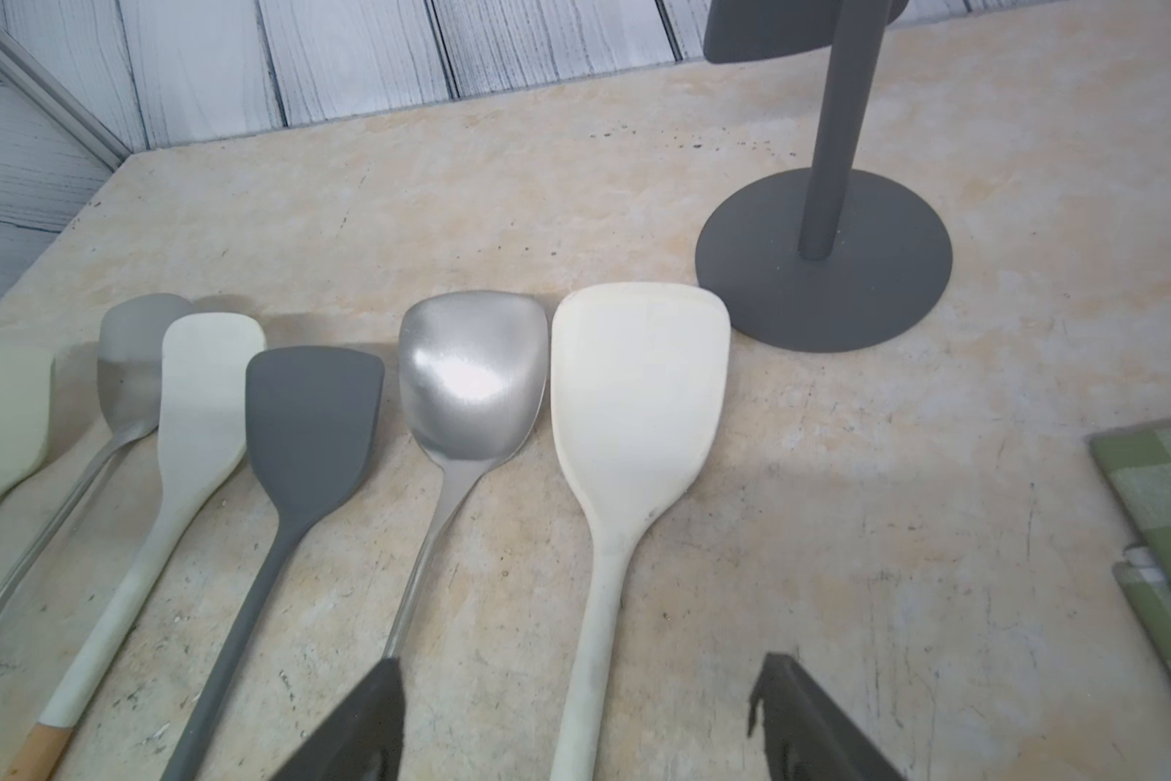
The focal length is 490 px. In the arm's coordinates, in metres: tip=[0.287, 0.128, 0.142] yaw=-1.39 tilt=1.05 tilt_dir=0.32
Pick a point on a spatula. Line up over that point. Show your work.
Spatula: at (642, 337)
Going straight down, the gripper lands at: (665, 699)
Error right in the image: about 0.004 m
Error up in the image: about 0.139 m
Image right, in the arm's axes = (cos(yaw), sin(yaw)) = (cos(-1.39), sin(-1.39)) = (0.180, -0.984)
Image up, in the arm's axes = (-sin(yaw), cos(yaw)) = (0.984, 0.180)
Move = error right * image right + error up * image up = 0.004 * (0.180, -0.984) + 0.139 * (0.984, 0.180) = (0.137, 0.021) m
Goal = tip + move = (0.287, 0.128) + (0.137, 0.021) = (0.424, 0.149) m
Length of the move = sqrt(0.137^2 + 0.021^2) = 0.139 m
Lined up to begin with (within 0.02 m)? 0.139 >= 0.02, so no
